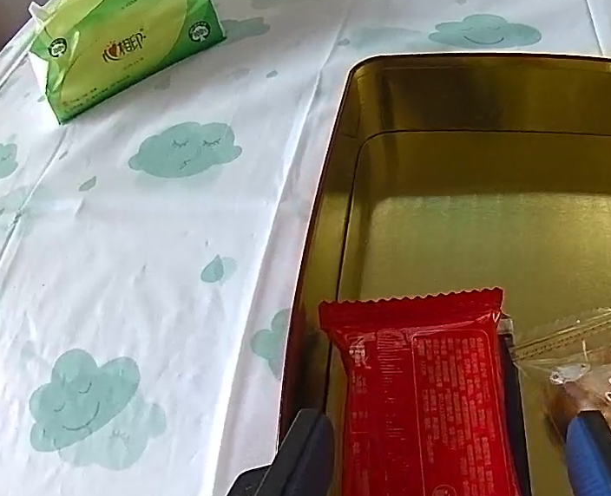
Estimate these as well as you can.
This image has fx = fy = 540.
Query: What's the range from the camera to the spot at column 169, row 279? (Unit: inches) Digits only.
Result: 9.8
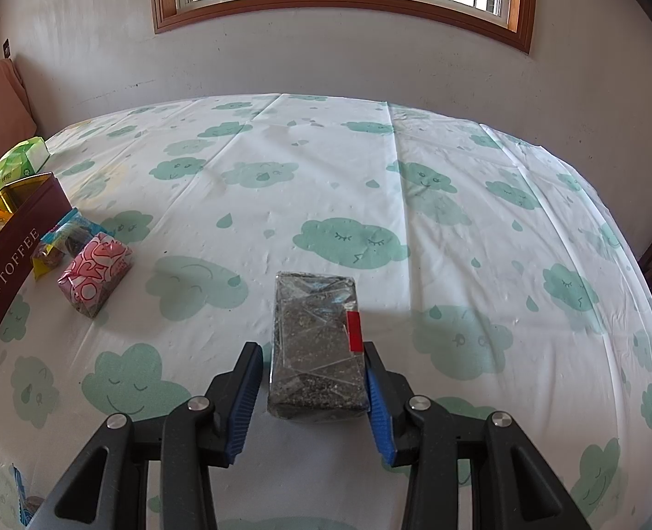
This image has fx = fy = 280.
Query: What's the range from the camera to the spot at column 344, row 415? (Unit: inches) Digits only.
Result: 3.8
